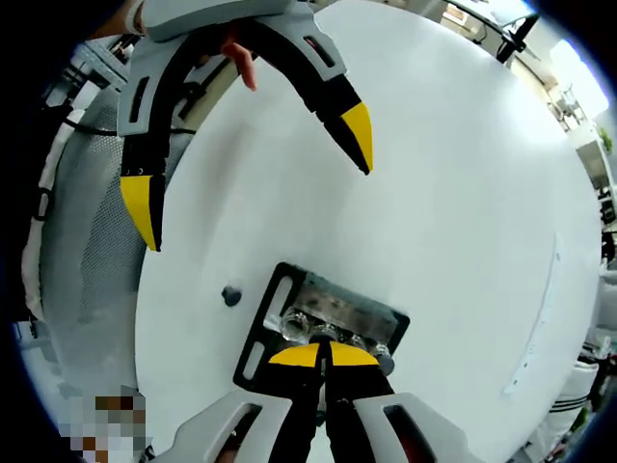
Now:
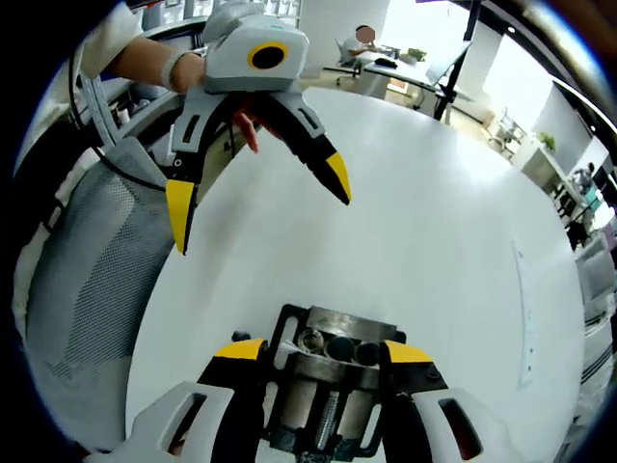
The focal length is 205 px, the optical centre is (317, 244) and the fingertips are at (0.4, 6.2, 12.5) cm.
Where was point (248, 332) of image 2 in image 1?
[241, 288]
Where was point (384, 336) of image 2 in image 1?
[378, 329]
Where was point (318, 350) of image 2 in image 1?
[302, 337]
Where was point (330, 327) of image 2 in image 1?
[319, 311]
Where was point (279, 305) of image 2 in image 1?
[274, 262]
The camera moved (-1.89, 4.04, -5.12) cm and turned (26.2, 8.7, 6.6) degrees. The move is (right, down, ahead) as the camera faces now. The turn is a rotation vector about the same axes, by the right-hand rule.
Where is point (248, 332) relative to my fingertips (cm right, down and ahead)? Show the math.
Same point in image 1: (241, 288)
Lens distortion: large, but it has little effect on this depth
Without the rotation = (241, 288) rotated by (-26.2, -8.7, -6.6) degrees = (190, 431)
Shift in y = 431 − 332 = 99 px
Pixels from centre = 431 − 244 = 187 px
Depth = (focal length × move down − pixels from centre × move ahead) ÷ shift = (205 × 4.04 − 187 × (-5.12)) ÷ 99 = (828.2 − (-957.44)) ÷ 99 = 1785.64 ÷ 99 = 18.0 cm
Right of the camera ≈ -6.8 cm
Down from the camera ≈ 8.6 cm
From the fingertips = (right, down, depth) − fingertips = (-6.8, 8.6, 18.0) − (0.4, 6.2, 12.5) = (-7.2, 2.4, 5.5) cm
Would the fingertips close on that exact spot? no
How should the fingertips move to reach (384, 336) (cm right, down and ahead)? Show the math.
Same point in image 1: (378, 329)
Lens distortion: large, but it has little effect on this depth
Without the rotation = (378, 329) rotated by (-26.2, -8.7, -6.6) degrees = (380, 458)
Shift in y = 458 − 336 = 122 px
Pixels from centre = 458 − 244 = 214 px
Depth = (focal length × move down − pixels from centre × move ahead) ÷ shift = (205 × 4.04 − 214 × (-5.12)) ÷ 122 = (828.2 − (-1095.68)) ÷ 122 = 1923.88 ÷ 122 = 15.8 cm
Right of the camera ≈ 5.7 cm
Down from the camera ≈ 7.9 cm
From the fingertips = (right, down, depth) − fingertips = (5.7, 7.9, 15.8) − (0.4, 6.2, 12.5) = (5.3, 1.7, 3.3) cm
Would the fingertips close on that exact spot? no
